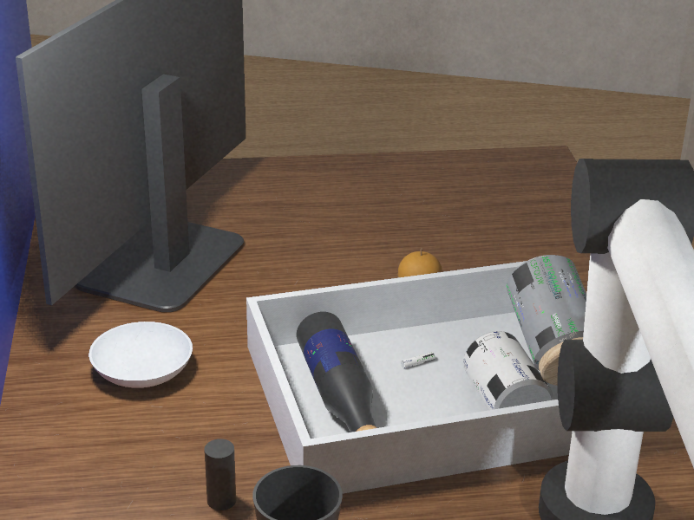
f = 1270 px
the battery at (x=417, y=360) or the cylinder at (x=220, y=474) in front: The cylinder.
depth to the surface at (x=621, y=516): 131 cm.
the jar at (x=547, y=308) range from camera: 145 cm.
proximity winner the can at (x=504, y=372) vs the surface at (x=678, y=362): The surface at (x=678, y=362).
the surface at (x=441, y=367) depth (from camera): 159 cm.
